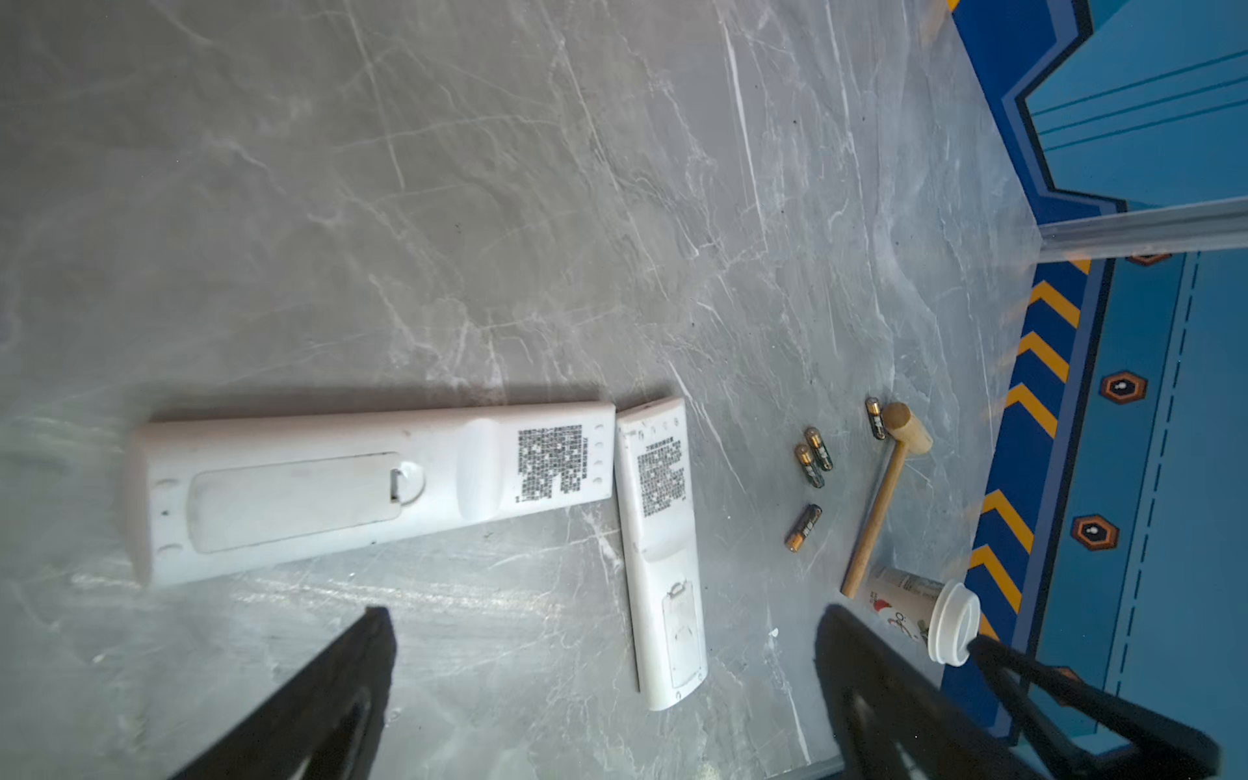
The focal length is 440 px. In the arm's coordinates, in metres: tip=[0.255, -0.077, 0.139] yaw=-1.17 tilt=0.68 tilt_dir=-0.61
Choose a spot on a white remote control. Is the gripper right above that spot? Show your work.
White remote control: pixel (652, 437)
Where the gripper would land: (455, 484)
Error right in the picture ≈ 0.111 m
Error up in the picture ≈ 0.002 m
Picture right, in the arm's axes = (cos(yaw), sin(yaw)) = (cos(-1.17), sin(-1.17)) = (0.390, -0.921)
Picture up, in the arm's axes = (-sin(yaw), cos(yaw)) = (0.921, 0.390)
Move = error right × picture right + error up × picture up = 0.111 × (0.390, -0.921) + 0.002 × (0.921, 0.390) = (0.045, -0.101) m
New position = tip + move = (0.255, -0.077) + (0.045, -0.101) = (0.300, -0.178) m
Length of the move = √(0.045² + (-0.101)²) = 0.111 m
Lined up (within 0.02 m)? 0.111 ≥ 0.02, so no
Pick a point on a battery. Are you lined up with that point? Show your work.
Battery: pixel (812, 513)
Where the gripper would land: (455, 484)
Error right in the picture ≈ 0.296 m
Error up in the picture ≈ -0.088 m
Picture right, in the arm's axes = (cos(yaw), sin(yaw)) = (cos(-1.17), sin(-1.17)) = (0.390, -0.921)
Picture up, in the arm's axes = (-sin(yaw), cos(yaw)) = (0.921, 0.390)
Move = error right × picture right + error up × picture up = 0.296 × (0.390, -0.921) + (-0.088) × (0.921, 0.390) = (0.034, -0.307) m
New position = tip + move = (0.255, -0.077) + (0.034, -0.307) = (0.289, -0.384) m
Length of the move = √(0.034² + (-0.307)²) = 0.309 m
Lined up (within 0.02 m)? 0.309 ≥ 0.02, so no
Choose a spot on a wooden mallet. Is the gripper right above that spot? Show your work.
Wooden mallet: pixel (912, 437)
Where the gripper would land: (455, 484)
Error right in the picture ≈ 0.434 m
Error up in the picture ≈ -0.043 m (as if seen from straight overhead; perspective puts the point's pixel above the landing spot)
Picture right, in the arm's axes = (cos(yaw), sin(yaw)) = (cos(-1.17), sin(-1.17)) = (0.390, -0.921)
Picture up, in the arm's axes = (-sin(yaw), cos(yaw)) = (0.921, 0.390)
Move = error right × picture right + error up × picture up = 0.434 × (0.390, -0.921) + (-0.043) × (0.921, 0.390) = (0.130, -0.416) m
New position = tip + move = (0.255, -0.077) + (0.130, -0.416) = (0.385, -0.493) m
Length of the move = √(0.130² + (-0.416)²) = 0.436 m
Lined up (within 0.02 m)? 0.436 ≥ 0.02, so no
